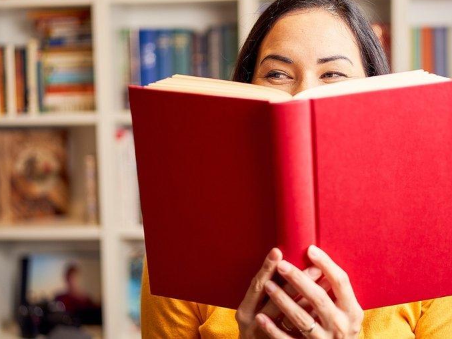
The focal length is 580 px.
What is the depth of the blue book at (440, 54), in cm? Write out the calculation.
Edges: (440, 27), (440, 75)
Physical size ~ 16.1 cm
Apparent size = 75 - 27 = 48 px
Distance from the camera = focal length * physical size / apparent size = 580 * 16.1 / 48 = 194.5 cm
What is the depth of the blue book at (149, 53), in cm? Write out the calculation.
Edges: (145, 28), (147, 84)
Physical size ~ 19.1 cm
Apparent size = sqrt((147 - 145)**2 + (84 - 28)**2) = 56 px
Distance from the camera = focal length * physical size / apparent size = 580 * 19.1 / 56 = 197.8 cm
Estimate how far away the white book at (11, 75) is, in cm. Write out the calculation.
Edges: (9, 43), (12, 115)
Physical size ~ 25.1 cm
Apparent size = sqrt((12 - 9)**2 + (115 - 43)**2) = 72 px
Distance from the camera = focal length * physical size / apparent size = 580 * 25.1 / 72 = 202.2 cm
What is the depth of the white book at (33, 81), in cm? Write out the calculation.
Edges: (32, 39), (33, 114)
Physical size ~ 26.3 cm
Apparent size = sqrt((33 - 32)**2 + (114 - 39)**2) = 75 px
Distance from the camera = focal length * physical size / apparent size = 580 * 26.3 / 75 = 203.4 cm
